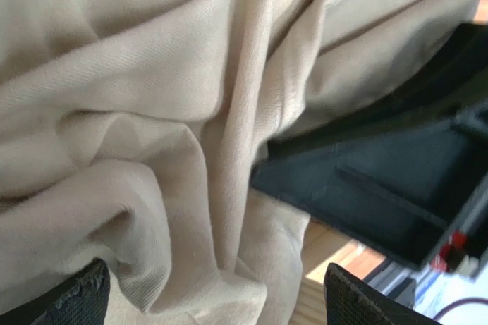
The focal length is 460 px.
Q1. How far would my fingertips travel in a straight line to get to the beige t-shirt at pixel (25, 108)? (in inches)
A1. 3.0 inches

